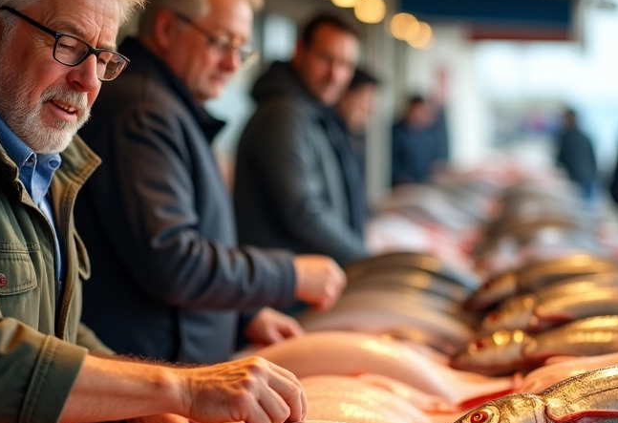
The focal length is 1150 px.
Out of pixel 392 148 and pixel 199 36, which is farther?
pixel 392 148

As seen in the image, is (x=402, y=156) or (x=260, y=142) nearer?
(x=260, y=142)

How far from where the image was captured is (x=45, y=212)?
2661 millimetres

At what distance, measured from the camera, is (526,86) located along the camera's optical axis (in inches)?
1916

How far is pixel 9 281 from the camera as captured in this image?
2.40 m

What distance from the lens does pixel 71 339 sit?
276cm

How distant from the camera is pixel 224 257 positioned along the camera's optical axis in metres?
3.47

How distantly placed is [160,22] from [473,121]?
29385 millimetres

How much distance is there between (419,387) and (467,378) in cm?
39

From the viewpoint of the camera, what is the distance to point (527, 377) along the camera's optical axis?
3231 mm

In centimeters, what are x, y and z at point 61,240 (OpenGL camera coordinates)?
(-59, -7, -273)

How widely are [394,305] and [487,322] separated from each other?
350 millimetres

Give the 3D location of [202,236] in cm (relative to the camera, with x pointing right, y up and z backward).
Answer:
(-33, -8, -354)

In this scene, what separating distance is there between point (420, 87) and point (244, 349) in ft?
73.0

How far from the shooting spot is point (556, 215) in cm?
829

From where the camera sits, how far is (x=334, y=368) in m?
3.20

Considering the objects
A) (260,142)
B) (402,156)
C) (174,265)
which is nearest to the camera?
(174,265)

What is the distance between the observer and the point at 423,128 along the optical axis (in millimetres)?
16681

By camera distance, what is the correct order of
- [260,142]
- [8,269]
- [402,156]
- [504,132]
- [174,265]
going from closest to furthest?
[8,269], [174,265], [260,142], [402,156], [504,132]

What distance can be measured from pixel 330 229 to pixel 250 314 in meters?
1.23

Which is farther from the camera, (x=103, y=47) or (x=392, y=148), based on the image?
(x=392, y=148)

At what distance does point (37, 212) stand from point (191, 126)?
1256mm

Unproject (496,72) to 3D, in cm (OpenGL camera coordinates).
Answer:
(743, 554, -4634)
